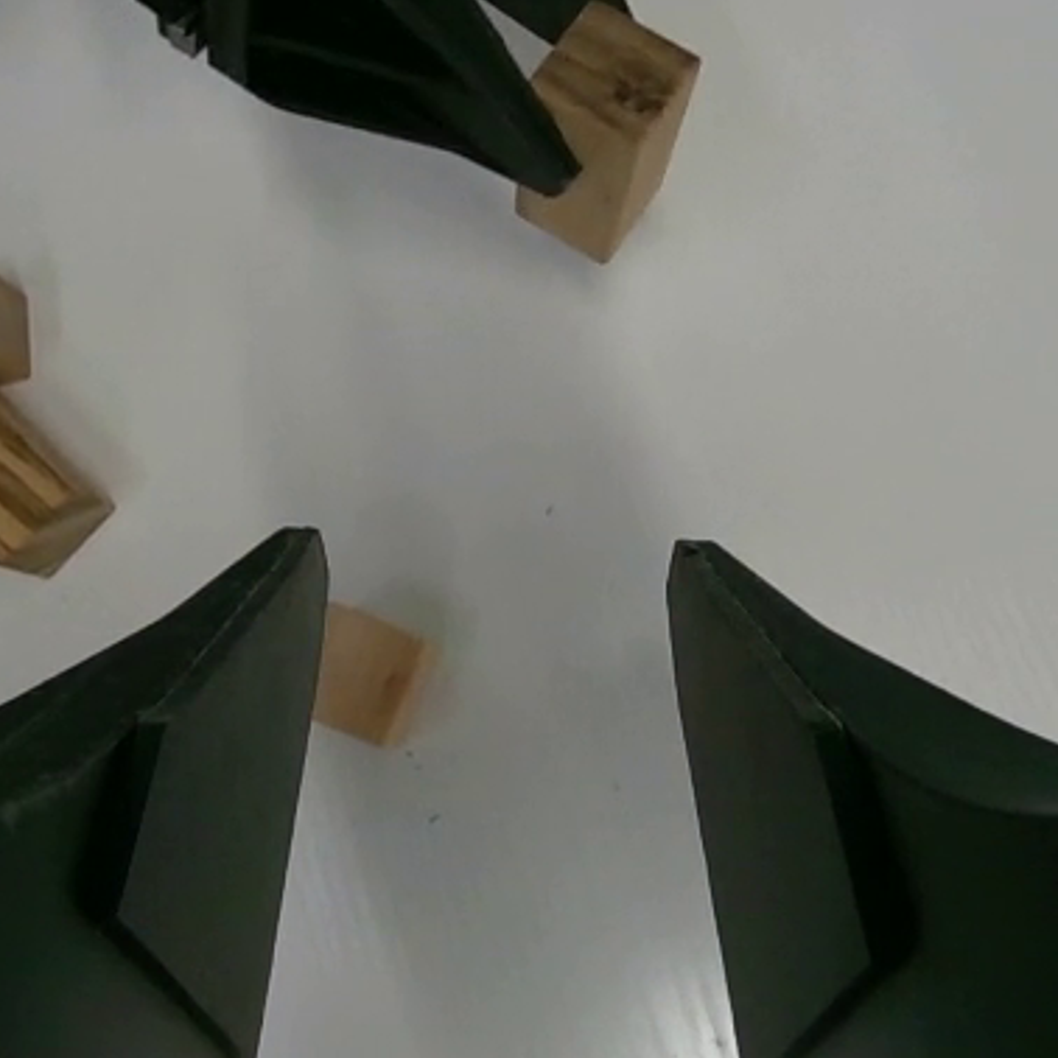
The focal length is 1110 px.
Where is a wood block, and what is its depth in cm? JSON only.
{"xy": [614, 82], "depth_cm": 24.4}
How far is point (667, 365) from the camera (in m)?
0.329
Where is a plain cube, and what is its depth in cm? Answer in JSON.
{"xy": [379, 664], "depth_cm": 28.5}
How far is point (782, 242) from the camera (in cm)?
33.7
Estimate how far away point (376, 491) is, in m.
0.327
